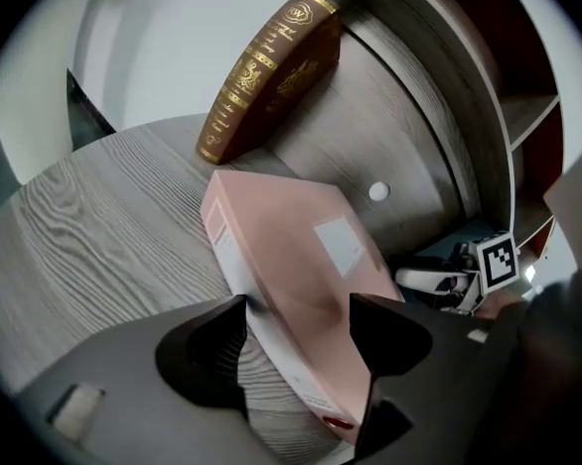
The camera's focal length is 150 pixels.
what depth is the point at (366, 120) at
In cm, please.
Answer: ~21.7 cm
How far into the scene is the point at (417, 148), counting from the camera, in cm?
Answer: ~21.7 cm
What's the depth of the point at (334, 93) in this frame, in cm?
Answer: ~20.0 cm
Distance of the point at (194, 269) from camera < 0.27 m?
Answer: Yep
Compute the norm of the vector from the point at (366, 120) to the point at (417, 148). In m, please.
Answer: ~0.120 m
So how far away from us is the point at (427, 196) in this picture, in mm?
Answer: ~273 mm
